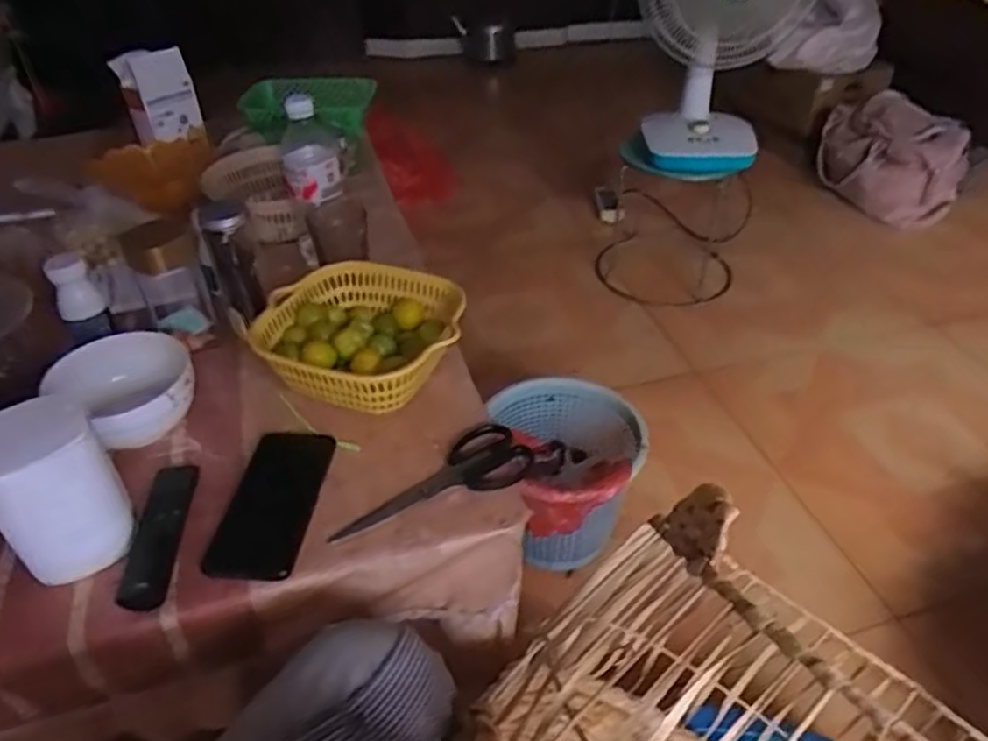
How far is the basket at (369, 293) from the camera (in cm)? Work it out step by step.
Edges: (245, 334), (461, 334)
Actual span across the line of sight ~ 23.4 cm
Apparent span = 461 - 245 = 216 px
Focal length ~ 700 px
Distance from the camera = focal length * actual span / apparent span = 700 * 23.4 / 216 = 75.8 cm
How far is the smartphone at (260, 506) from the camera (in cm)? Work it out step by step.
Edges: (298, 432), (242, 579)
Actual span across the line of sight ~ 14.3 cm
Apparent span = sqrt((298 - 242)**2 + (579 - 432)**2) = 157 px
Distance from the camera = focal length * actual span / apparent span = 700 * 14.3 / 157 = 63.8 cm
